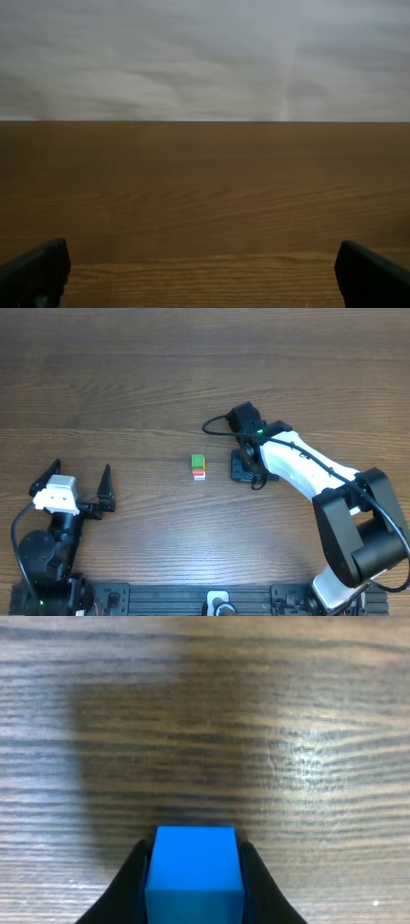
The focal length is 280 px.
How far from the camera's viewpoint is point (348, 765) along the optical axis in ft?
0.280

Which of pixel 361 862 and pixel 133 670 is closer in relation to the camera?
pixel 133 670

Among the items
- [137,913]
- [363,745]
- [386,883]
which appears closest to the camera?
[137,913]

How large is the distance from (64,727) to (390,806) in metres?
0.104

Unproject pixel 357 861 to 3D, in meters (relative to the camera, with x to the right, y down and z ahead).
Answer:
(0.054, 0.032, 0.101)

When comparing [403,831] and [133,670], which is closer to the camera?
[133,670]

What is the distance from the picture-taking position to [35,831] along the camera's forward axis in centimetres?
9.4

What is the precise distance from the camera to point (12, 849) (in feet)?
0.318

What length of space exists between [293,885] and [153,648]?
9.4 centimetres

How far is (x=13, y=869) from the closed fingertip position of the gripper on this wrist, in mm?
68

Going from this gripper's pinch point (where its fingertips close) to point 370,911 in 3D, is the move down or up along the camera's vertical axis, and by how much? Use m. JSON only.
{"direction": "down", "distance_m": 0.024}

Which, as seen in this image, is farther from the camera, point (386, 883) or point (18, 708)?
point (386, 883)

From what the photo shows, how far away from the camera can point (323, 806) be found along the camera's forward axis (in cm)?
9.1

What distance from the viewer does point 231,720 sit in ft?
0.260

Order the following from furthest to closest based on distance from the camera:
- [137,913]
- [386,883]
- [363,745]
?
[386,883]
[363,745]
[137,913]

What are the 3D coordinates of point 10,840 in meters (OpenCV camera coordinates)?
(-0.069, 0.025, 0.095)

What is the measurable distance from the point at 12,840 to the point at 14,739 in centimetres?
3.9

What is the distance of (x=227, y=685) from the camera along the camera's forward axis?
0.248ft

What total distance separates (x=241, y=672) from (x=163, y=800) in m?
0.045

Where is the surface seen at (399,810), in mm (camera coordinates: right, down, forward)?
(63, 13, 92)

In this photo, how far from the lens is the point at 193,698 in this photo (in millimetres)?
77

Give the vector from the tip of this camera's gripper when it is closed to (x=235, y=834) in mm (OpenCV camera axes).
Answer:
(14, -10, -5)

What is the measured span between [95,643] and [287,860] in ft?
0.298

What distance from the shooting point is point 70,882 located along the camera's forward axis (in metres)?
0.103

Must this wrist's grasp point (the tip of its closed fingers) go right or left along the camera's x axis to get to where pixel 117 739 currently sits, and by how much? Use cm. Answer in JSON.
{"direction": "left", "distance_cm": 2.2}

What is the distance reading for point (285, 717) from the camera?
0.080m
